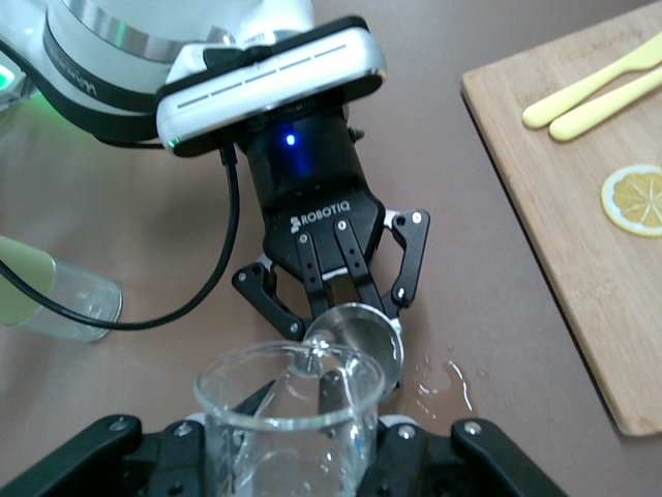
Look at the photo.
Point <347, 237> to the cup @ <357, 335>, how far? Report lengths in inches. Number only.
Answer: 2
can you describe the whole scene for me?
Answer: two robot grippers are working over a brownish-grey table, one with a shiny metal cup-like object and the other with a clear container. there's a little spilled liquid on the table and a clear cup with something pale green on the left. on the right is a wooden board with a lemon slice and two yellow utensils.
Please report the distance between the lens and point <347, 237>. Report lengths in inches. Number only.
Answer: 9
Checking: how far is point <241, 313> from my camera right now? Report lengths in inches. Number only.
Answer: 15
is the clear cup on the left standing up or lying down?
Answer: lying on its side
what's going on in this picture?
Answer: a robot arm with a robotiq gripper is holding a small metal cup-like object at the rim of a clear container held by another gripper.
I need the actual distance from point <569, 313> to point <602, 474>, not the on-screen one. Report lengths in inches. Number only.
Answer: 4
